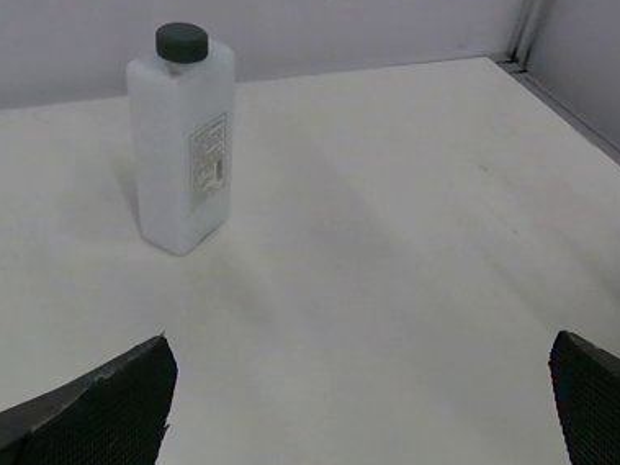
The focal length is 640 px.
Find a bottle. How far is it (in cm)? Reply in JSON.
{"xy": [184, 85], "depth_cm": 44.1}
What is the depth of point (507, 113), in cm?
80.9
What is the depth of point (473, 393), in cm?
48.8
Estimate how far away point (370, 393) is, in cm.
47.2
